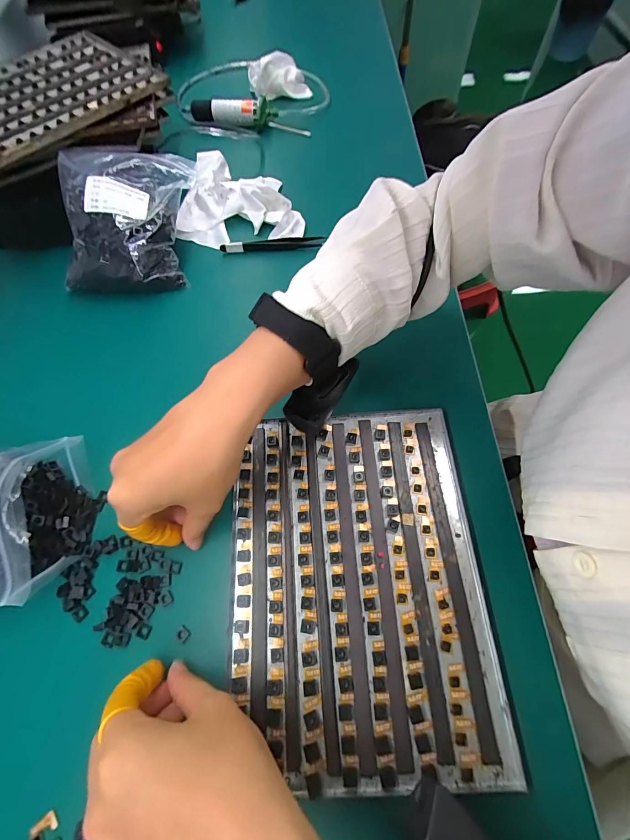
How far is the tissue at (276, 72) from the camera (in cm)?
54.9
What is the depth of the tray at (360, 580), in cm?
26.8
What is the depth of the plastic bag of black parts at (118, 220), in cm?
39.7
